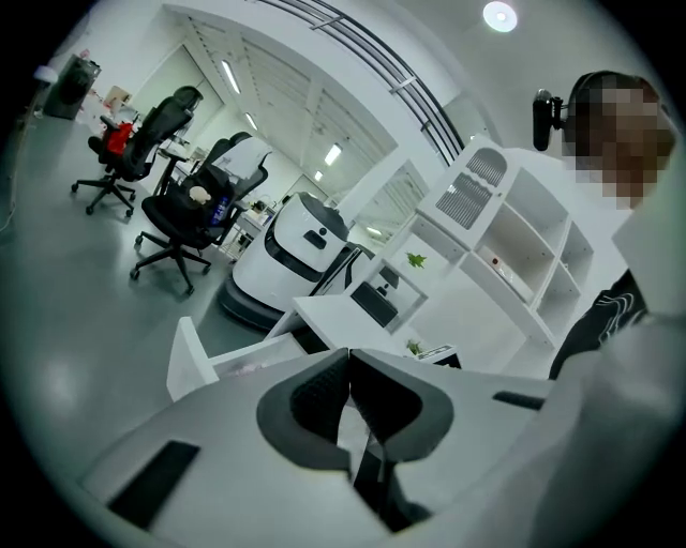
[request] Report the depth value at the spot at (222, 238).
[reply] Close to 93.0 cm.
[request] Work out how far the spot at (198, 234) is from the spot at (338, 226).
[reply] ~85.9 cm
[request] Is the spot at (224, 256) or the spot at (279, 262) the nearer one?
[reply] Going with the spot at (279, 262).
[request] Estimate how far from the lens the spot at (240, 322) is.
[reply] About 97.7 cm from the camera.
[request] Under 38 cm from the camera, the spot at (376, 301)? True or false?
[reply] False.
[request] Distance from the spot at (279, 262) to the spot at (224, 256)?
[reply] I get 97.8 cm.
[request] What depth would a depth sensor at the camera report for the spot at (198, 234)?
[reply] That's 70.4 cm.
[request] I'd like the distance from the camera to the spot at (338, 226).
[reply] Estimated at 108.8 cm.
